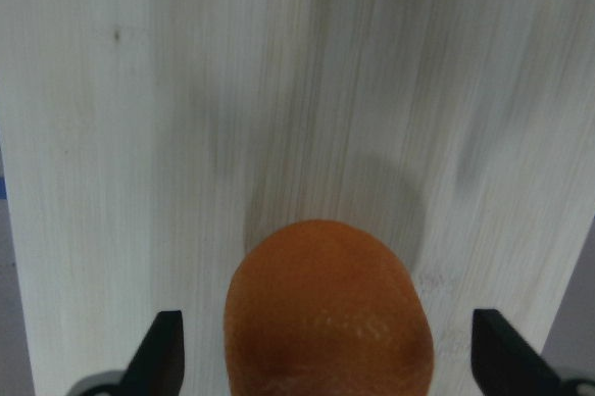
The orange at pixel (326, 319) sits 2.3 cm from the gripper's fingertips.
